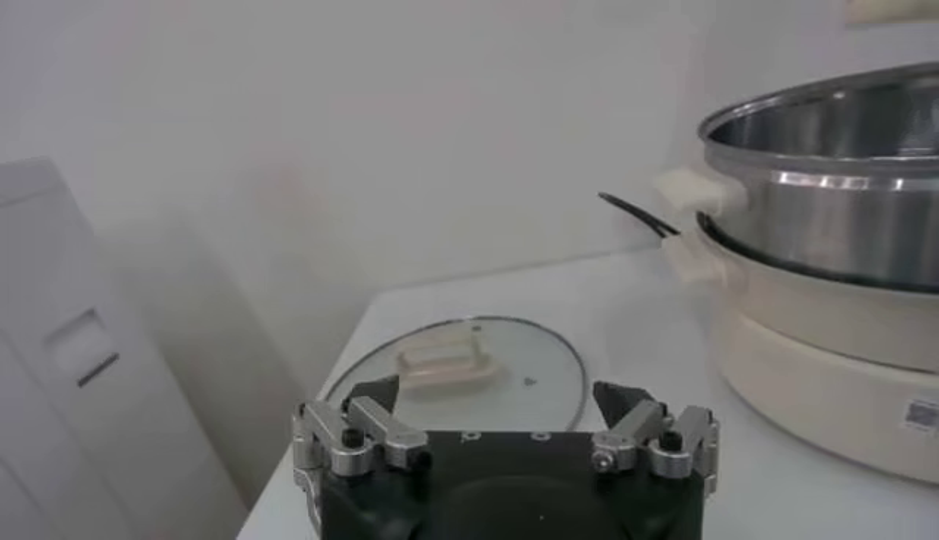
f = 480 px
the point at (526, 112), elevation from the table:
22 cm
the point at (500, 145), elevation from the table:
18 cm
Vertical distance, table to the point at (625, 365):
0 cm
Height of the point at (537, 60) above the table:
28 cm
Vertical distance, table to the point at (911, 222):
19 cm
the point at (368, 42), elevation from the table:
35 cm
